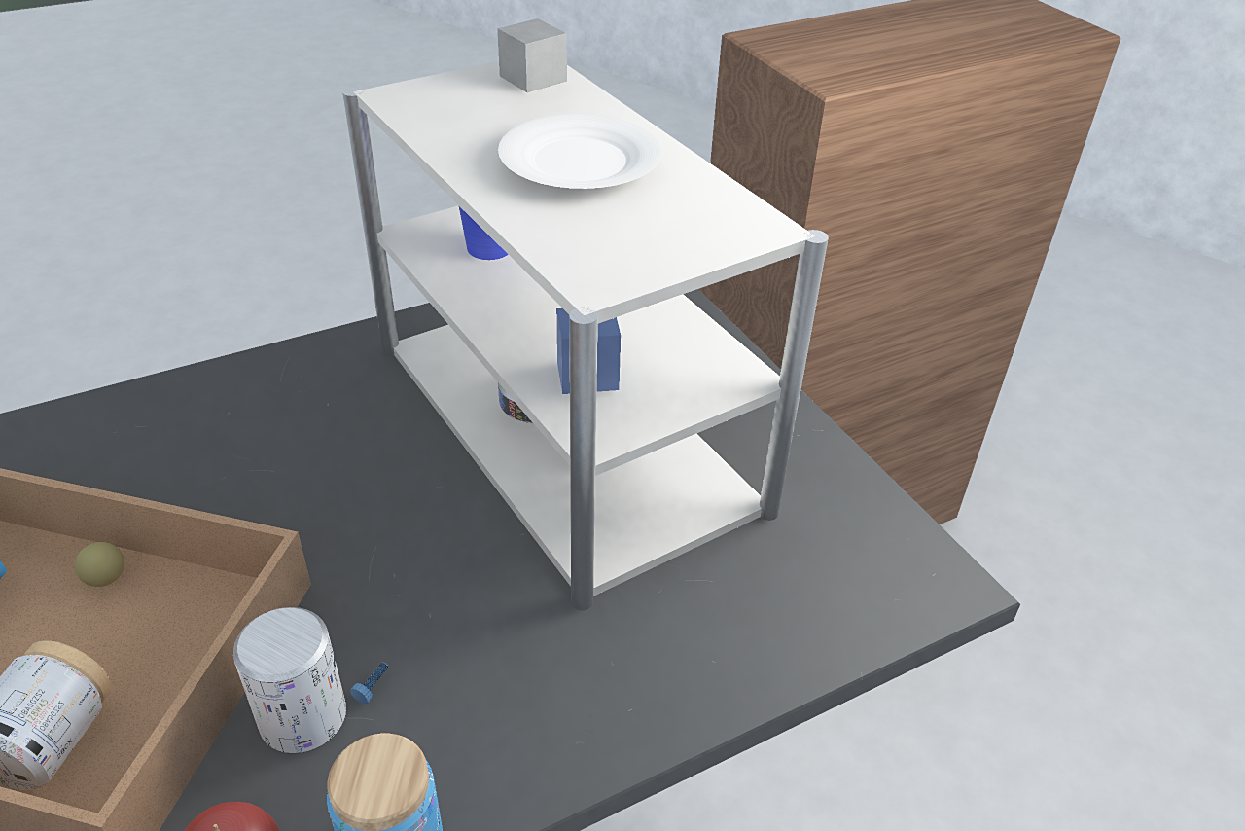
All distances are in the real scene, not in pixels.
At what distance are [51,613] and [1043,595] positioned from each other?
1.793 meters

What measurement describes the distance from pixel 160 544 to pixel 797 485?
0.662 meters

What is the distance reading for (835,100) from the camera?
1375 mm

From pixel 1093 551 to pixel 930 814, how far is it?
0.768 meters

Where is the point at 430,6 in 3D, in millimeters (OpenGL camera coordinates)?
(-809, 1722, -4374)

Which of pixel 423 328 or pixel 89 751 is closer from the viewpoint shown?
pixel 89 751

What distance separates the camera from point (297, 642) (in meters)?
0.834

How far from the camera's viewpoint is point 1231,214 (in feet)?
9.894

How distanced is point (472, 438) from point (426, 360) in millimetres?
158

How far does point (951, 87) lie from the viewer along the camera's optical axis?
1463mm

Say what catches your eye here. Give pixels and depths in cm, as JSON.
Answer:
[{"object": "plate", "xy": [580, 151], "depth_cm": 98.9}, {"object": "block", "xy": [532, 54], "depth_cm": 107.5}]

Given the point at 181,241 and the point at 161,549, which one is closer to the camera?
the point at 161,549

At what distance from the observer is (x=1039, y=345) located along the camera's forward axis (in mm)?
2747

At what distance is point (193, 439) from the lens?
46.22 inches

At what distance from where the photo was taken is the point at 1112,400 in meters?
2.581

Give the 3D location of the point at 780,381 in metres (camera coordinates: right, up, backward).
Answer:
(0.151, 0.032, -0.990)

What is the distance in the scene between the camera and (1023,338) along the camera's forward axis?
277.1 cm

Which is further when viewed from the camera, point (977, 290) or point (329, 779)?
point (977, 290)
